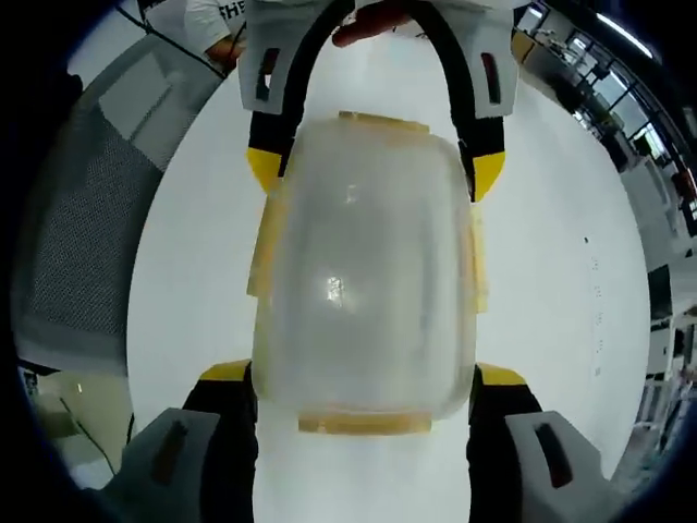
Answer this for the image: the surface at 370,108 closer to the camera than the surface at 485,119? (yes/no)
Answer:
no
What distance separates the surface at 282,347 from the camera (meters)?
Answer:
0.109 meters
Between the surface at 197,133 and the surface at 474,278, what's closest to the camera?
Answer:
the surface at 474,278
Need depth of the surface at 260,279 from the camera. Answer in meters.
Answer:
0.114 meters
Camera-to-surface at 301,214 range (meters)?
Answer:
0.126 meters
